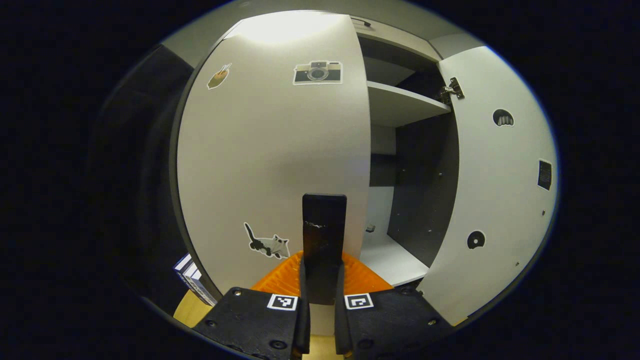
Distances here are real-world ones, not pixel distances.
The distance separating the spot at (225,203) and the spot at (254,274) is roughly 4.2 inches.
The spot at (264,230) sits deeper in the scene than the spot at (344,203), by 1.6 inches.
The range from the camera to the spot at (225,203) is 5.4 inches.
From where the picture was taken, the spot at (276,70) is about 4.7 inches away.
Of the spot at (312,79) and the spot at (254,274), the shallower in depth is the spot at (312,79).
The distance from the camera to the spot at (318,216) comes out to 4.1 inches.
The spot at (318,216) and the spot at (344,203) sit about 0.8 inches from each other.
